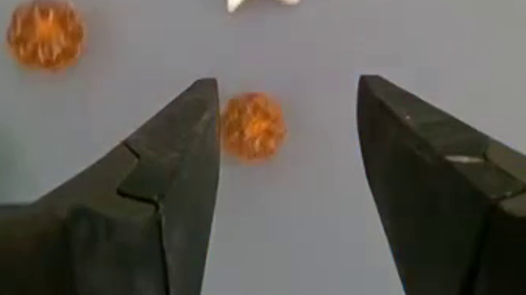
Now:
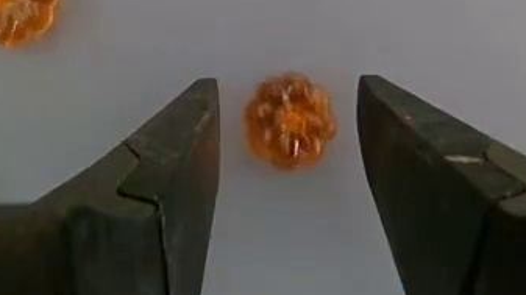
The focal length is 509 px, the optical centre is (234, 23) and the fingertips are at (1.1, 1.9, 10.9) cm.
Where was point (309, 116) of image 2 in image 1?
[268, 124]
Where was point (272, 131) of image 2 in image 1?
[239, 136]
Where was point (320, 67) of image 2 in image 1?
[278, 89]
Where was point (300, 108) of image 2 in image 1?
[260, 118]
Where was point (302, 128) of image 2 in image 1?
[262, 134]
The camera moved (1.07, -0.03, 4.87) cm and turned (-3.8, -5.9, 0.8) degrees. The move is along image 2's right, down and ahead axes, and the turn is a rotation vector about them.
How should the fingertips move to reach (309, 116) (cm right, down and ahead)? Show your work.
In image 1: (268, 124)
Lens distortion: small
With the camera's turn undone = (268, 124) rotated by (3.8, 5.9, -0.8) degrees = (322, 89)
Parallax in y = 89 - 116 = -27 px
Pixels from centre = 89 - 23 = 66 px
Depth = (focal length * move down - pixels from centre * move ahead) / parallax = (509 * (-0.03) - 66 * 4.87) / (-27) = (-15.27 - 321.42) / (-27) = -336.69 / (-27) = 12.5 cm
Right of the camera = (x - centre x) * depth / focal length = (309 - 234) * 12.5 / 509 = 1.8 cm
Down from the camera = (y - centre y) * depth / focal length = (116 - 23) * 12.5 / 509 = 2.3 cm
From the fingertips = (right, down, depth) - fingertips = (1.8, 2.3, 12.5) - (1.1, 1.9, 10.9) = (0.7, 0.4, 1.6) cm
Between the fingers? maybe
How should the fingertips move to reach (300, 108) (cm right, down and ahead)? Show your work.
In image 1: (260, 118)
Lens distortion: small
With the camera's turn undone = (260, 118) rotated by (3.8, 5.9, -0.8) degrees = (314, 84)
Parallax in y = 84 - 108 = -24 px
Pixels from centre = 84 - 23 = 61 px
Depth = (focal length * move down - pixels from centre * move ahead) / parallax = (509 * (-0.03) - 61 * 4.87) / (-24) = (-15.27 - 297.07) / (-24) = -312.34 / (-24) = 13.0 cm
Right of the camera = (x - centre x) * depth / focal length = (300 - 234) * 13.0 / 509 = 1.7 cm
Down from the camera = (y - centre y) * depth / focal length = (108 - 23) * 13.0 / 509 = 2.2 cm
From the fingertips = (right, down, depth) - fingertips = (1.7, 2.2, 13.0) - (1.1, 1.9, 10.9) = (0.6, 0.3, 2.1) cm
Between the fingers? no
